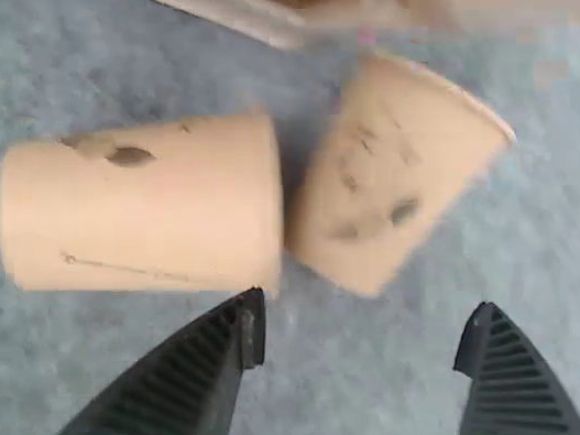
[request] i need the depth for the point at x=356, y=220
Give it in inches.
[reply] 7.6
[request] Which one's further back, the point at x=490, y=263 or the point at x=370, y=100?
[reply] point at x=490, y=263
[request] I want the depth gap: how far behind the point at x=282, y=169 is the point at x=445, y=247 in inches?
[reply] 2.0
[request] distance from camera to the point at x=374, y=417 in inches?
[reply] 11.8
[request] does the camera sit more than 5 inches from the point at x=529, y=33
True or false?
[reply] true
